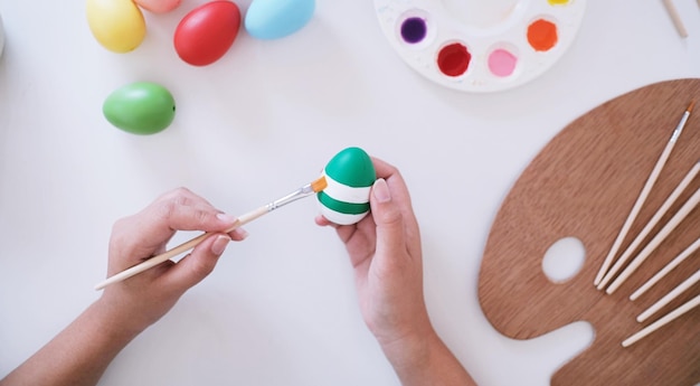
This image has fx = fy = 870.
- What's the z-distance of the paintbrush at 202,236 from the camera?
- 63.7 centimetres.
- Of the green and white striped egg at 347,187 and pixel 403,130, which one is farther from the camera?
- Pixel 403,130.
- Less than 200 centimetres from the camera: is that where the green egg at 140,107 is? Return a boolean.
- True
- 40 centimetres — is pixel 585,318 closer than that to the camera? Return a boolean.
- False
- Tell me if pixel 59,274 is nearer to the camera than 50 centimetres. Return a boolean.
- False
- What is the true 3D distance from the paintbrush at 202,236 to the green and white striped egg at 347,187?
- 11.3 centimetres.
